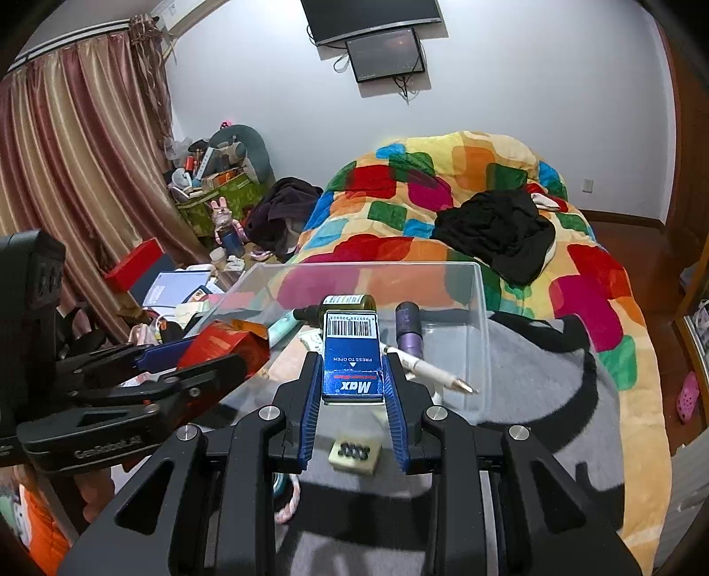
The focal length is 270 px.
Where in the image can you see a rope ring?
(286, 501)

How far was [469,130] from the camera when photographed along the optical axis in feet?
4.244

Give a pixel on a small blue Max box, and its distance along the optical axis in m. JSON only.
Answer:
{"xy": [351, 355], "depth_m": 0.123}

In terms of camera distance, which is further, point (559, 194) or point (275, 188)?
point (275, 188)

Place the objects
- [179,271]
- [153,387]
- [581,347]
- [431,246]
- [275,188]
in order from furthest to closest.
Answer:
[275,188], [179,271], [431,246], [581,347], [153,387]

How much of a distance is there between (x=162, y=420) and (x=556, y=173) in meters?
1.088

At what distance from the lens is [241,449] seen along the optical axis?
6.1cm

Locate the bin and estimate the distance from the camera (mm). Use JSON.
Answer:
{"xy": [481, 310], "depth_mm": 186}

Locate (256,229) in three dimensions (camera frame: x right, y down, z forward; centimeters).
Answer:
(-35.5, -25.0, 99.6)

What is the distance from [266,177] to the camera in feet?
5.517

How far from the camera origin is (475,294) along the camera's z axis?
0.710 feet

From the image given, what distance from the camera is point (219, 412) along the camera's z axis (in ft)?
0.787

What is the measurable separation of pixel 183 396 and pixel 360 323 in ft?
0.321

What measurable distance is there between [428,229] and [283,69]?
1515 mm

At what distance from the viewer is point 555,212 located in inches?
22.10

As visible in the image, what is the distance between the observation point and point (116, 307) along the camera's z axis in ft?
4.207

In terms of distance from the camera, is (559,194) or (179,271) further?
(179,271)

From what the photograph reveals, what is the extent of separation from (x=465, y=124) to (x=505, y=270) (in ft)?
4.205

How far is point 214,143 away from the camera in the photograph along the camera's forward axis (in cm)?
158.2

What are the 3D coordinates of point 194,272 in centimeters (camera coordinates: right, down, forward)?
(-56.6, -8.0, 88.8)
